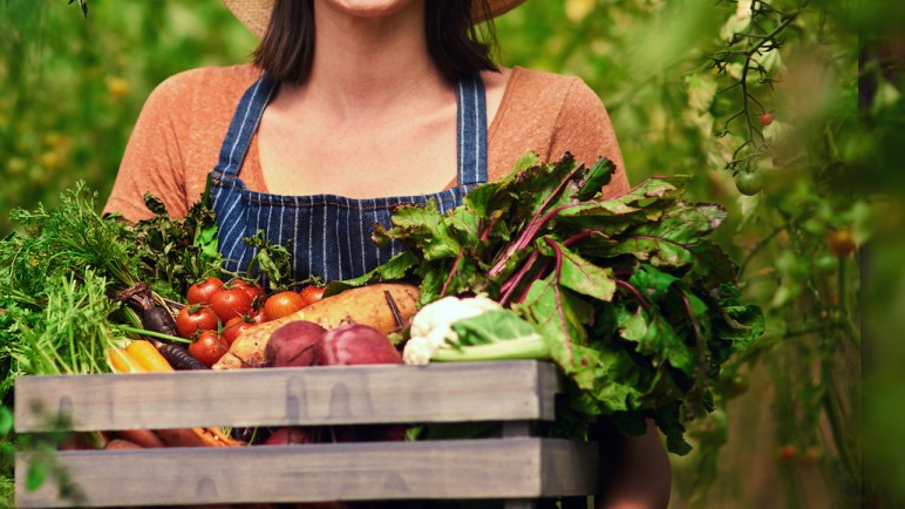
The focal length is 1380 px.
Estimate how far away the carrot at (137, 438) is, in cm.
183.3
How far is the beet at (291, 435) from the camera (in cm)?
178.0
